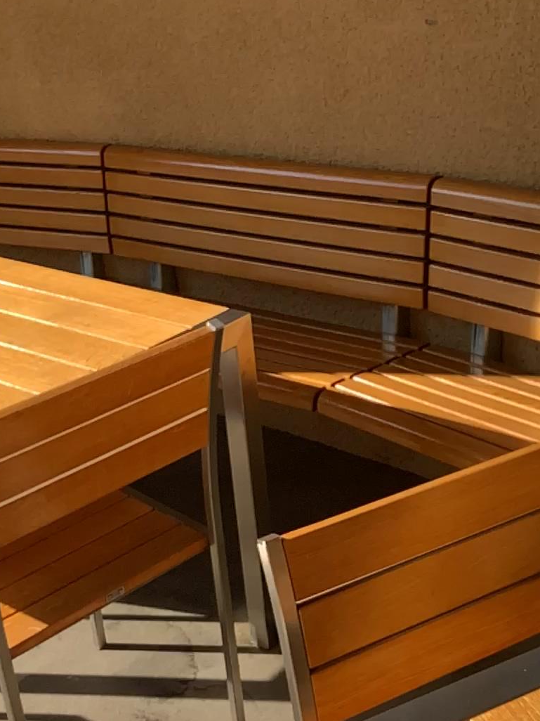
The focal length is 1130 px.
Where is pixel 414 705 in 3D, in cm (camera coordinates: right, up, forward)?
(16, -37, 119)

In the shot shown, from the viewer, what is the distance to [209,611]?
100.0 inches

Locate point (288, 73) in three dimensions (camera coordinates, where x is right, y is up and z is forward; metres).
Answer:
(0.05, 0.70, 2.82)

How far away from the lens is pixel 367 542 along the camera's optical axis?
1.17m

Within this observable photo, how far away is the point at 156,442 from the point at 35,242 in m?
1.80

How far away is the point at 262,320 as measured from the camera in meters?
2.91

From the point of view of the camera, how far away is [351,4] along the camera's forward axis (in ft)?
8.63

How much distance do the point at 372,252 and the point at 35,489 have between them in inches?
52.5

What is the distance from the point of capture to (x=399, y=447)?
8.05 ft

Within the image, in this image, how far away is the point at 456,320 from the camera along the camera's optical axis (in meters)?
2.59

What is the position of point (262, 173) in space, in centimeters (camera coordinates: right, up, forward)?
(-2, 47, 289)

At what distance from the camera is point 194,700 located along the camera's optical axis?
2202mm

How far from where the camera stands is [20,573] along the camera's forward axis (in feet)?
6.12

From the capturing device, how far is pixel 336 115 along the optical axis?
2.76 metres
